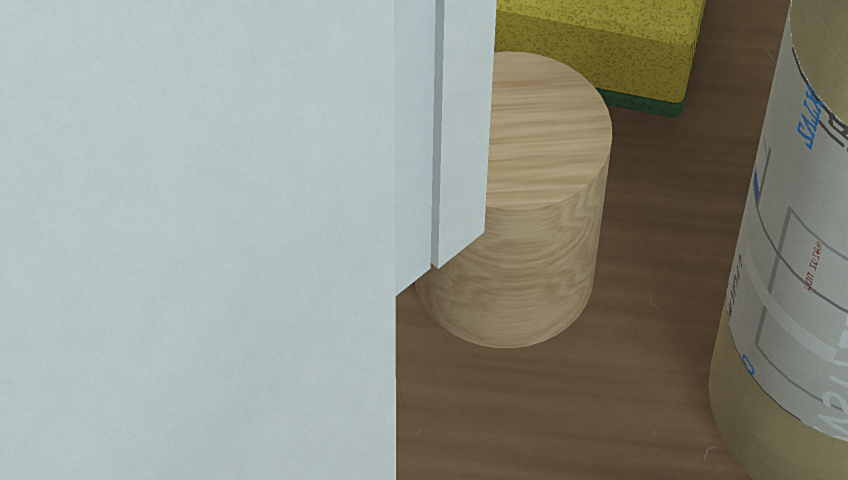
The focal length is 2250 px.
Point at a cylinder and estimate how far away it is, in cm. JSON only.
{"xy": [530, 210], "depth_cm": 54.5}
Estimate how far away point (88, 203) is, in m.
0.268
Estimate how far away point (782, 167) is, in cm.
48.7
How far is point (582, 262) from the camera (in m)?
0.580
